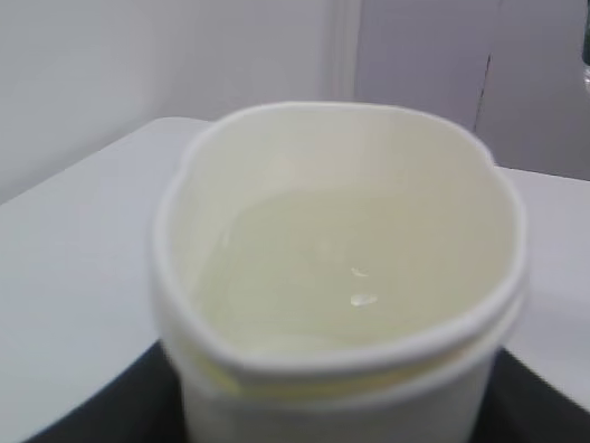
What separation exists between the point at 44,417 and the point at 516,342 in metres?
0.261

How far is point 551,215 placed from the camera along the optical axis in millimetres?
483

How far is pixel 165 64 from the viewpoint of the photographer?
25.32 inches

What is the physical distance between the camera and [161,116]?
66.3 cm

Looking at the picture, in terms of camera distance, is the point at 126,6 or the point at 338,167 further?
the point at 126,6

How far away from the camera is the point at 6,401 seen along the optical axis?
0.281 meters

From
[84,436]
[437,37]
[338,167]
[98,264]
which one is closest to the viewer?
[84,436]

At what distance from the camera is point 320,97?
4.337 feet

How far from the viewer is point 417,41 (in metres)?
1.462

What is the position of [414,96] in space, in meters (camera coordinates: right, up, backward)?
(0.338, 0.354, -1.541)

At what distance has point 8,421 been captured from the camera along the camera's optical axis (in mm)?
271

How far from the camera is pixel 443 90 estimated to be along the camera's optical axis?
1.511m

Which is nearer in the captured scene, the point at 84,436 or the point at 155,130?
the point at 84,436

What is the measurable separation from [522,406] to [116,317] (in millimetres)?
299

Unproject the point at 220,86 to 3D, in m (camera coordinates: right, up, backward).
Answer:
(-0.107, 0.195, -0.794)

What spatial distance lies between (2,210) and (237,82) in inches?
18.25
